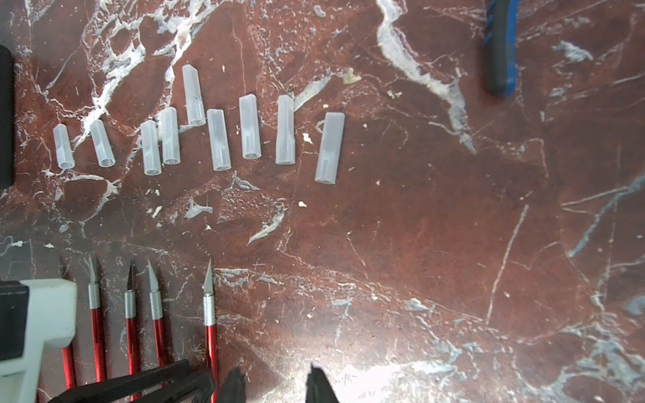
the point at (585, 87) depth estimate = 17.2 centimeters
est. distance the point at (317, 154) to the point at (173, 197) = 11.9 centimeters
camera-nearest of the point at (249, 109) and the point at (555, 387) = the point at (555, 387)
